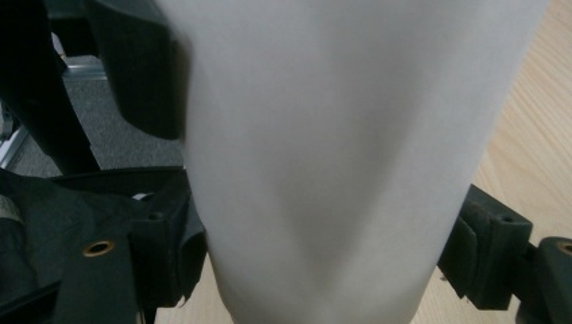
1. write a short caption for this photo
pale cup-like object between black gripper jaws
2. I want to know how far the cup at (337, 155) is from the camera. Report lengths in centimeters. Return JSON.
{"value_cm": 5}
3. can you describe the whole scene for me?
a plain, pale grey object shaped like a tapered cup fills the middle of the view, with black gripper jaws on both sides of it. behind it is a light wood-look surface, and on the left there are dark items above a grey floor.
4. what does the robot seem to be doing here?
gripping a pale, cup-shaped object
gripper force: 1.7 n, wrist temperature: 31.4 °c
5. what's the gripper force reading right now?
1.7 n
